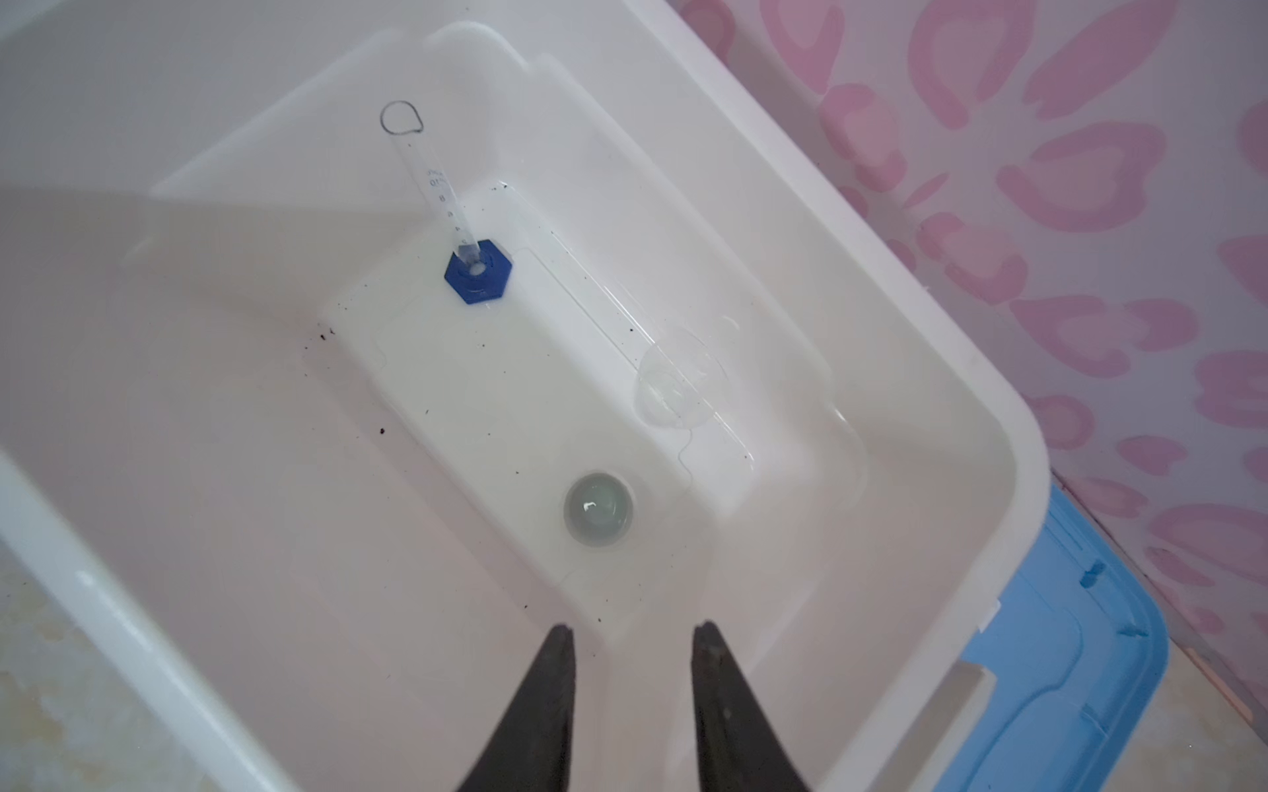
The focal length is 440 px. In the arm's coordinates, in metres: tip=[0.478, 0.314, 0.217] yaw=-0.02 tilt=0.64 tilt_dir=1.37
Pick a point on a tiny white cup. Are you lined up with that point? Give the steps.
Tiny white cup: at (598, 509)
Going straight down, the gripper lands at: (584, 531)
Gap right in the picture ≈ 0.010 m
Gap up in the picture ≈ 0.013 m
Picture right, in the arm's axes = (cos(yaw), sin(yaw)) = (cos(-0.02), sin(-0.02)) = (1.000, -0.020)
Picture up, in the arm's axes = (-sin(yaw), cos(yaw)) = (0.020, 1.000)
Move = gap right × picture right + gap up × picture up = 0.010 × (1.000, -0.020) + 0.013 × (0.020, 1.000) = (0.010, 0.013) m
New position = tip + move = (0.478, 0.314) + (0.010, 0.013) = (0.488, 0.327) m
Distance to move = √(0.010² + 0.013²) = 0.016 m
Lined up (within 0.02 m)? 0.016 < 0.02, so yes
